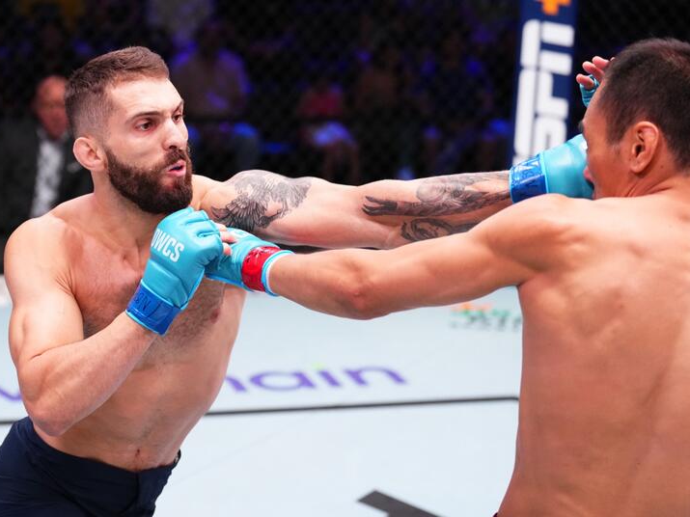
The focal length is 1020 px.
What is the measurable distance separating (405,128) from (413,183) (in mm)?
3821

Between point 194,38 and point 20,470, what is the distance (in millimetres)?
4301

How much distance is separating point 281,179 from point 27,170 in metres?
3.52

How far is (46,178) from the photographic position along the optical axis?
18.0ft

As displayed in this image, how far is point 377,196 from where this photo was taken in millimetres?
2342

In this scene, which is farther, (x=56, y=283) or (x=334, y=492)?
(x=334, y=492)

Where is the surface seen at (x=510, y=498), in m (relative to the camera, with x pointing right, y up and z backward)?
(0.27, -0.39, -1.66)

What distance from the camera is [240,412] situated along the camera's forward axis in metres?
3.62

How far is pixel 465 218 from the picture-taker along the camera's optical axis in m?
2.30

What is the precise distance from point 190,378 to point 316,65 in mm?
4335

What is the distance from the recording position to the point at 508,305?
5266 millimetres

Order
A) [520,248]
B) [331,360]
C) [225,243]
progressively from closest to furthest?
[520,248] → [225,243] → [331,360]

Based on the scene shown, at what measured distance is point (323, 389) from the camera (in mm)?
3902

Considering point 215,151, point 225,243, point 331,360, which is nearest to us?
point 225,243

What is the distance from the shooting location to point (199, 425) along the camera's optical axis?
11.5 feet

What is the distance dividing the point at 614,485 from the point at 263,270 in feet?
2.38

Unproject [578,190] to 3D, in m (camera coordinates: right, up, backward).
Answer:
(0.48, 0.14, -2.11)

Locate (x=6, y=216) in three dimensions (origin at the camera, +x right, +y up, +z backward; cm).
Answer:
(-189, 23, -571)

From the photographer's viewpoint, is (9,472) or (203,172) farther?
(203,172)

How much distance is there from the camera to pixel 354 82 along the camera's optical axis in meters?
6.23

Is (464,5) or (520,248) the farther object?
(464,5)

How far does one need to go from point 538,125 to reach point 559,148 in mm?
3253

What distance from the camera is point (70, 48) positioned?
220 inches
